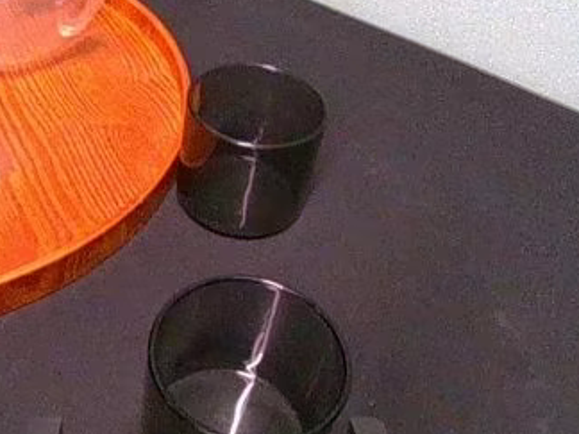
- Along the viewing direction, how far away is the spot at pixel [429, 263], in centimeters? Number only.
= 35.3
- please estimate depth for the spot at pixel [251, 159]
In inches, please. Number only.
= 12.2
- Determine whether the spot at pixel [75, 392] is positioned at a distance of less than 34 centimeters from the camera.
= Yes
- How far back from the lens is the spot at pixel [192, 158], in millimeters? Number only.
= 328
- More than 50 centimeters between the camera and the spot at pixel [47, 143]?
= No
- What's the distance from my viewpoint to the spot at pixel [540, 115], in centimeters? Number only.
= 46.6
